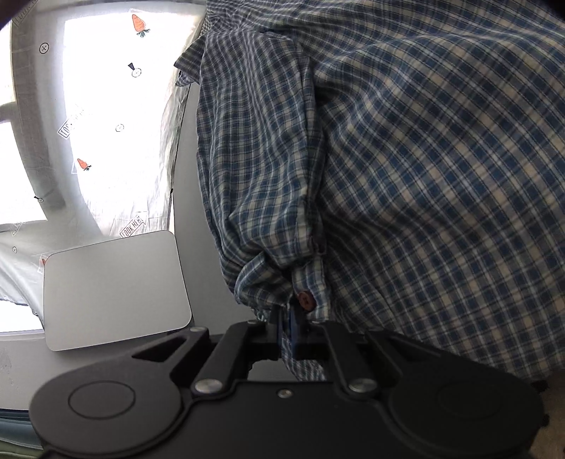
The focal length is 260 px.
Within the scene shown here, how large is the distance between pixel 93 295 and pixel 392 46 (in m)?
1.01

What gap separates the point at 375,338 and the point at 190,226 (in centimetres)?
59.1

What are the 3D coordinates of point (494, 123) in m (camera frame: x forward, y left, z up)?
(0.079, -0.090, 0.053)

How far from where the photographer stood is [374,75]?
0.13m

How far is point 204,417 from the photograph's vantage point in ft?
0.14

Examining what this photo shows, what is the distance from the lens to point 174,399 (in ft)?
0.15

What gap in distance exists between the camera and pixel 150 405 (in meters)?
0.04

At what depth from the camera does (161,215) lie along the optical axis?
0.94 m

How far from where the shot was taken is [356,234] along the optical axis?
0.17m

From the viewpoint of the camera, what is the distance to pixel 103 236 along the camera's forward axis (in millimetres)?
868

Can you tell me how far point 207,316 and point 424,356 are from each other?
572 millimetres

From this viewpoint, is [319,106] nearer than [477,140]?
No

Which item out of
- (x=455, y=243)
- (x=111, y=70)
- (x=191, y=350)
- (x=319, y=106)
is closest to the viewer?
(x=191, y=350)

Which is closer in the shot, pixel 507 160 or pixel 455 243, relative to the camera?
pixel 507 160

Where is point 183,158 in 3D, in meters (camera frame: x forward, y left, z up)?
(0.614, 0.269, 0.221)

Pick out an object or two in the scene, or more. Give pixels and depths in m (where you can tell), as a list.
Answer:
- shirt [423,159]: 0.117 m
- brown button [305,300]

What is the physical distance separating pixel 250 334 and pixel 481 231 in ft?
0.36

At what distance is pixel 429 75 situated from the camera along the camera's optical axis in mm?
99
